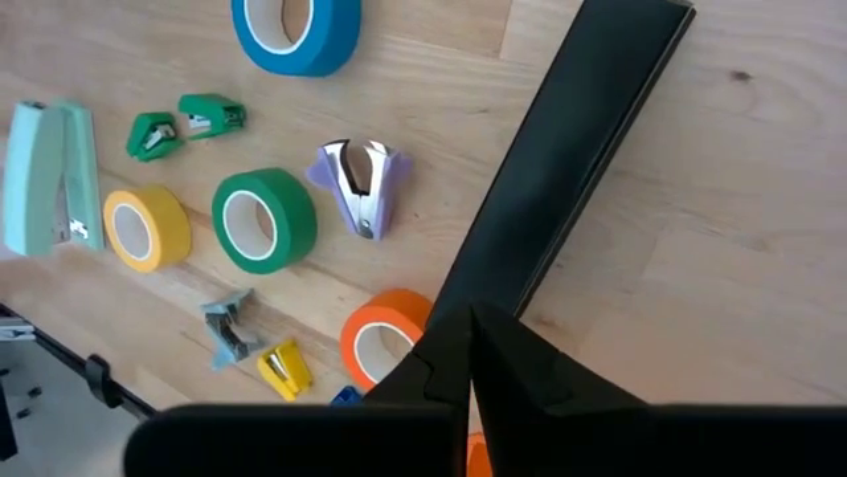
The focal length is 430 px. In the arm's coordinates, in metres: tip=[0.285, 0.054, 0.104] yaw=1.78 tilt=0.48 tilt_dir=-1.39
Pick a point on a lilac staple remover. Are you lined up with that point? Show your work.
Lilac staple remover: at (357, 179)
Going straight down, the gripper lands at: (530, 241)
Error right in the picture ≈ -0.109 m
Error up in the picture ≈ 0.006 m
Picture right, in the arm's axes = (cos(yaw), sin(yaw)) = (cos(1.78), sin(1.78)) = (-0.208, 0.978)
Picture up, in the arm's axes = (-sin(yaw), cos(yaw)) = (-0.978, -0.208)
Move = error right × picture right + error up × picture up = -0.109 × (-0.208, 0.978) + 0.006 × (-0.978, -0.208) = (0.017, -0.108) m
New position = tip + move = (0.285, 0.054) + (0.017, -0.108) = (0.302, -0.054) m
Distance to move = √(0.017² + (-0.108)²) = 0.109 m
Lined up (within 0.02 m)? 0.109 ≥ 0.02, so no
